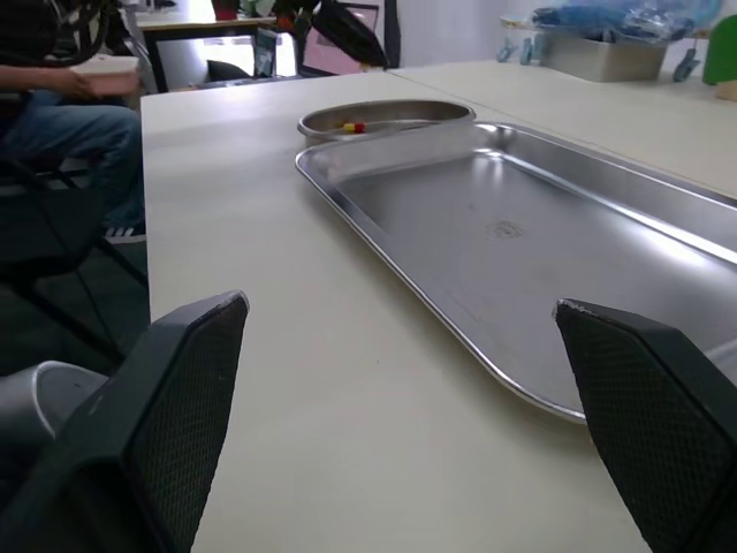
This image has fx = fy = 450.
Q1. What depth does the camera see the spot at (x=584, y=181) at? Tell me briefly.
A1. Roughly 13.4 inches from the viewpoint.

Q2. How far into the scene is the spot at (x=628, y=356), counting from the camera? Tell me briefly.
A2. Estimated at 3.0 inches.

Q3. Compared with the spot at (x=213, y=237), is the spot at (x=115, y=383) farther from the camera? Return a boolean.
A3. false

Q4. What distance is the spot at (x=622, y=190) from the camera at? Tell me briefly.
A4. Maybe 12.3 inches.

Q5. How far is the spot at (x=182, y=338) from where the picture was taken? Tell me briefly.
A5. 2.8 inches, roughly.

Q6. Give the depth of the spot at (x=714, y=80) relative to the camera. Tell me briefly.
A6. 21.6 inches or so.

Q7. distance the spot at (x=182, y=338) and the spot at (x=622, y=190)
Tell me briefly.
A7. Straight line: 12.9 inches.

